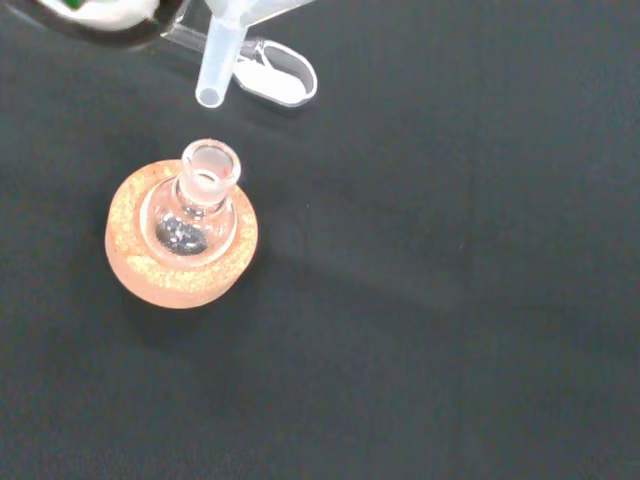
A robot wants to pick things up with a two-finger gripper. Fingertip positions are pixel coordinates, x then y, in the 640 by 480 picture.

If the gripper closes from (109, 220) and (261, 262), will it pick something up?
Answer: No

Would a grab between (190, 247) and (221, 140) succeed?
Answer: Yes

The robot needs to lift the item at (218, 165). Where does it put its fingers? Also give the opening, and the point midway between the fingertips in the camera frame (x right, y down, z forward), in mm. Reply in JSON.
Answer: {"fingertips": [[123, 166], [260, 233]], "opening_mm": 72, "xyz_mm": [-63, -20, 298]}

